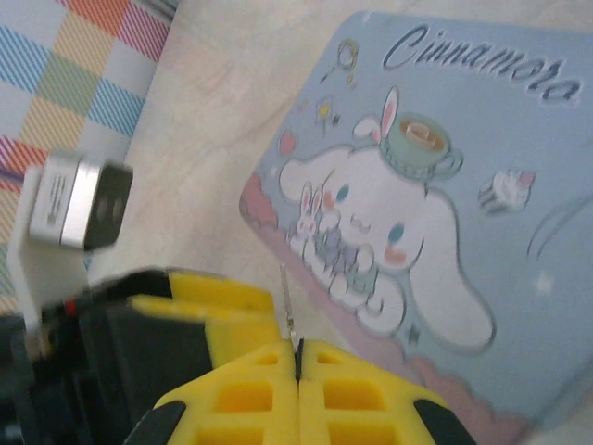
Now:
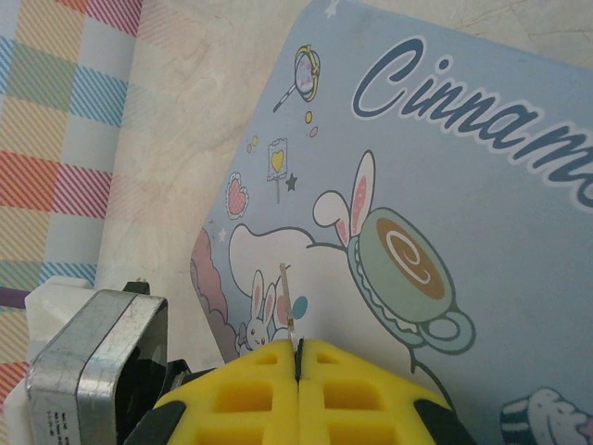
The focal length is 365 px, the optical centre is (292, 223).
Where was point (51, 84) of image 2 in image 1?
[76, 91]
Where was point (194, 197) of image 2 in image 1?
[205, 185]
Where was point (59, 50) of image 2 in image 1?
[88, 64]
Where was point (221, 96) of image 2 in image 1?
[239, 106]
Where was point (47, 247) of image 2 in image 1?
hidden
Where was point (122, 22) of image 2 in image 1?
[147, 49]
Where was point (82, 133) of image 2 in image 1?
[95, 137]
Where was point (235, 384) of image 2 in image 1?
on the gripper
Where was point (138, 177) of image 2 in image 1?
[148, 176]
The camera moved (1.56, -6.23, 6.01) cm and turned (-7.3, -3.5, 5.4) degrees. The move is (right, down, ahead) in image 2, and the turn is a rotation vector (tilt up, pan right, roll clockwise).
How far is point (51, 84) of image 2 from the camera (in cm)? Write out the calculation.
Match in image 1: (76, 91)
Lens distortion: small
Without the rotation = (76, 91) rotated by (7.3, 3.5, -5.4) degrees = (81, 62)
Shift in x = 81 - 51 = 30 px
Pixels from centre = 81 - 292 = -211 px
Depth = (focal length * move right - pixels from centre * move ahead) / shift = (365 * 1.56 - (-211) * 6.01) / 30 = (569.4 - (-1268.11)) / 30 = 1837.51 / 30 = 61.3 cm
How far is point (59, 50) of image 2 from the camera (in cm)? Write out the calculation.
Match in image 1: (88, 64)
Lens distortion: small
Without the rotation = (88, 64) rotated by (7.3, 3.5, -5.4) degrees = (88, 32)
Shift in x = 88 - 59 = 29 px
Pixels from centre = 88 - 292 = -204 px
Depth = (focal length * move right - pixels from centre * move ahead) / shift = (365 * 1.56 - (-204) * 6.01) / 29 = (569.4 - (-1226.04)) / 29 = 1795.44 / 29 = 61.9 cm
